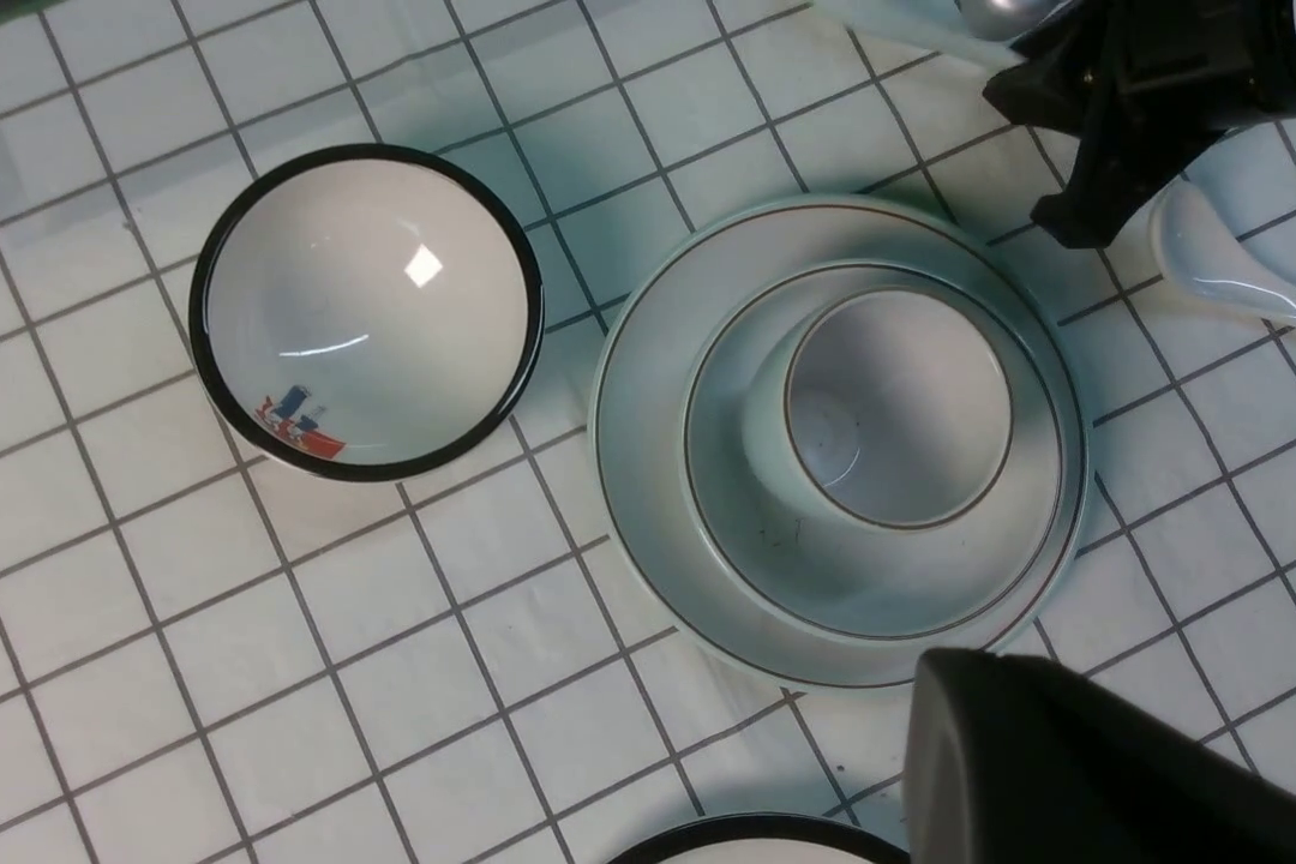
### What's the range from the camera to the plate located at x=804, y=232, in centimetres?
about 40.0 cm

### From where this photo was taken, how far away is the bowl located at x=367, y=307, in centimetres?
about 37.9 cm

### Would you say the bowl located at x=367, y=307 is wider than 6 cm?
yes

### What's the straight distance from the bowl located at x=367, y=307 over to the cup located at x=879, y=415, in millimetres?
about 182 mm

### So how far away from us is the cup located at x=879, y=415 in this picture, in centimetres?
about 37.6 cm

